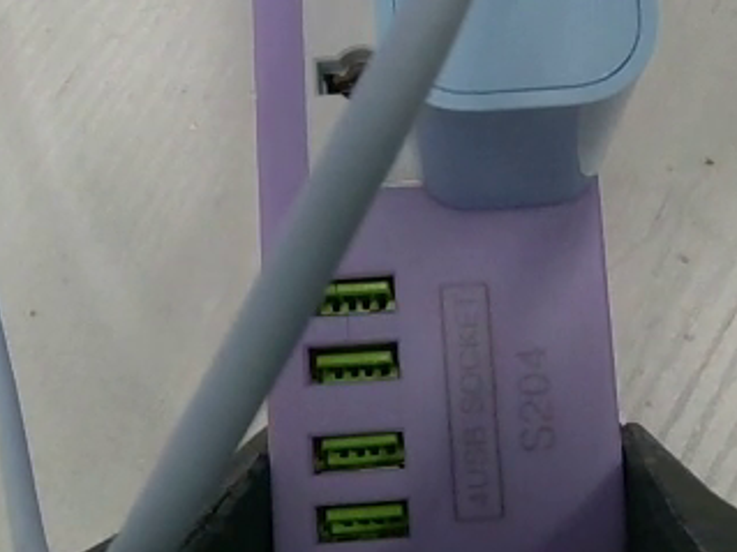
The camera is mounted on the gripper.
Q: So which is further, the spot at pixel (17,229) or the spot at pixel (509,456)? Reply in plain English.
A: Of the spot at pixel (17,229) and the spot at pixel (509,456), the one farther from the camera is the spot at pixel (17,229).
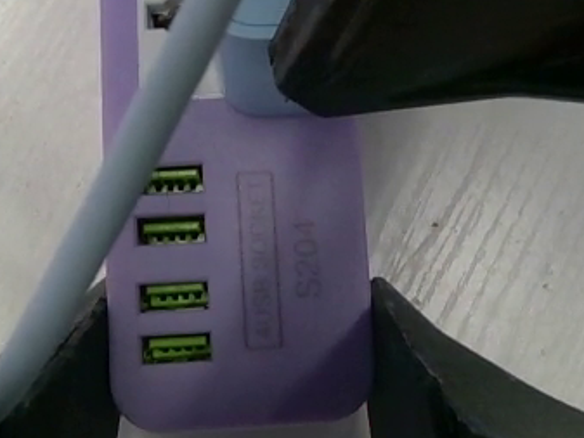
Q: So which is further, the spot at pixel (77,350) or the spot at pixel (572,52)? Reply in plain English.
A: Of the spot at pixel (77,350) and the spot at pixel (572,52), the one farther from the camera is the spot at pixel (77,350).
